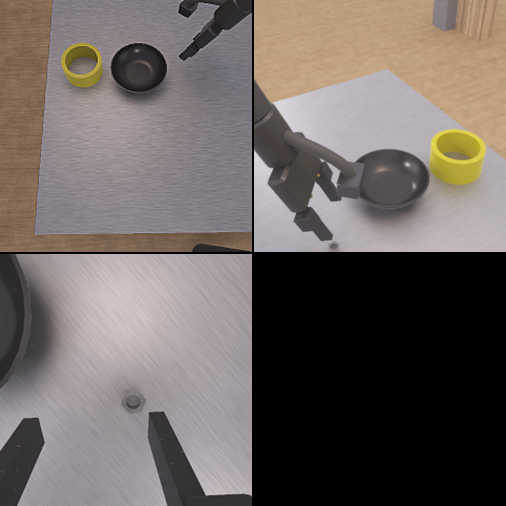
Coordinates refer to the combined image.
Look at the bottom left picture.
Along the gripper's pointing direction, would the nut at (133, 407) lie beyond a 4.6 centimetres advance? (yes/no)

no

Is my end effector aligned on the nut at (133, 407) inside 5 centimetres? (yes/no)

yes

